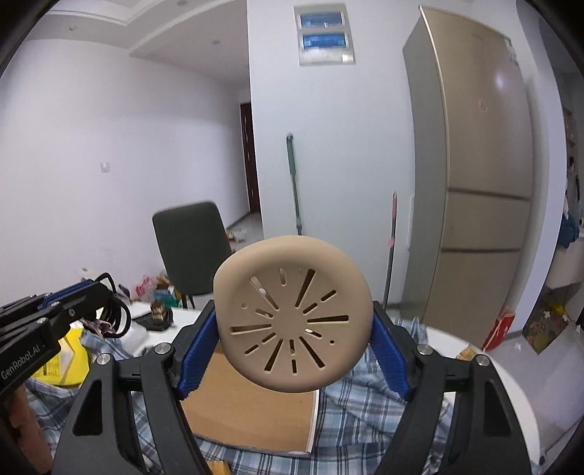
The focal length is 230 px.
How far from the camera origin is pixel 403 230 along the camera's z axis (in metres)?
1.25

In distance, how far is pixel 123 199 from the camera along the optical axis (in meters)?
1.54

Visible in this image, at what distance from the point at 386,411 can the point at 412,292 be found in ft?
3.67

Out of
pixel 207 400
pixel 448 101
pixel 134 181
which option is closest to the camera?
pixel 207 400

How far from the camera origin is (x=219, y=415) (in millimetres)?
258

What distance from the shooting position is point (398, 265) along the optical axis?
135.0cm

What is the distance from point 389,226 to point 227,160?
9.658 ft

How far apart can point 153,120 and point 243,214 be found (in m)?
2.53

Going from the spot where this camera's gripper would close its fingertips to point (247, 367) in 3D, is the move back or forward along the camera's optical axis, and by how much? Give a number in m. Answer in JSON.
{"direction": "back", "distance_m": 0.035}

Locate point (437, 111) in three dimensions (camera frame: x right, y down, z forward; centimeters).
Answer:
(58.9, -53.0, 63.9)

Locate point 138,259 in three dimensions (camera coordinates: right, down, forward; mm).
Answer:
(-1429, 148, 1756)

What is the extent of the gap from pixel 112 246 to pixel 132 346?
159.1 cm

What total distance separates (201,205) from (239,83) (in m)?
3.34

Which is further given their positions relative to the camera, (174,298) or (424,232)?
(174,298)

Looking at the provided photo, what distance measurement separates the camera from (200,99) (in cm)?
242.7

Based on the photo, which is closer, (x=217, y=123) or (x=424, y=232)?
(x=424, y=232)

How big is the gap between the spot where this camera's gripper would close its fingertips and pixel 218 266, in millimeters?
1133

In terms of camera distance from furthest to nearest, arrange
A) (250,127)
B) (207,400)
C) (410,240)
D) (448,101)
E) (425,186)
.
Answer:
(250,127), (410,240), (425,186), (448,101), (207,400)

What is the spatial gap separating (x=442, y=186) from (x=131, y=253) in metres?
2.29

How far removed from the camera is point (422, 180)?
0.99 metres

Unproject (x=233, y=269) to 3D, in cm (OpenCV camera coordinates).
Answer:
(-2.6, 1.1, 9.8)

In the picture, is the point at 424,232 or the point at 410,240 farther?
the point at 410,240

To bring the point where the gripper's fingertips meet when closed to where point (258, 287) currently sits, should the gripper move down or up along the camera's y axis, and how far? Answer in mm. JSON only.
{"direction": "up", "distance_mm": 17}

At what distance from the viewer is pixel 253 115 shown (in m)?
1.19

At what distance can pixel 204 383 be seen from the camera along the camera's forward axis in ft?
1.03

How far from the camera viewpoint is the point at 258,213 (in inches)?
168.59

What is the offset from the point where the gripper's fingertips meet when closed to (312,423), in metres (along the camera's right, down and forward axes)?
(0.027, 0.192, 0.088)
